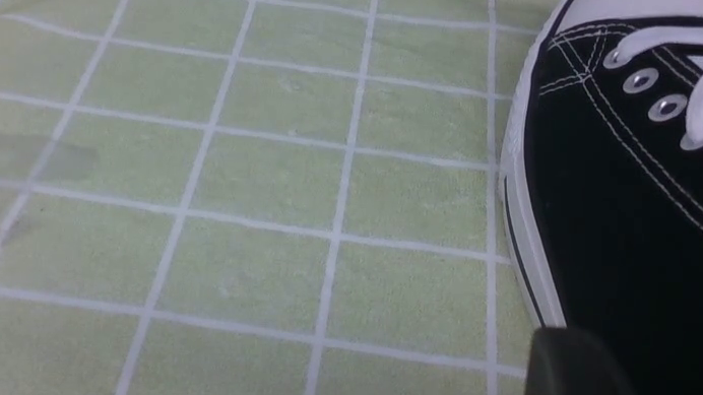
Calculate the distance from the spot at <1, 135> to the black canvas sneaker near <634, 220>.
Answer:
197 millimeters
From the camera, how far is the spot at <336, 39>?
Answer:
349 millimeters
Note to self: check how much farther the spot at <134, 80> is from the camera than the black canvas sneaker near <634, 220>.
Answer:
87 millimeters
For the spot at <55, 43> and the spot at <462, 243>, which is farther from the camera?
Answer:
the spot at <55, 43>
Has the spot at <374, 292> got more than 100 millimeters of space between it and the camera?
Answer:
yes
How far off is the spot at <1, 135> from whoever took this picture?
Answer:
296 millimeters
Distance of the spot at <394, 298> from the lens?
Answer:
263 millimeters
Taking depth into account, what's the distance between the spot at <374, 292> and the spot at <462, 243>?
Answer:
35 millimeters
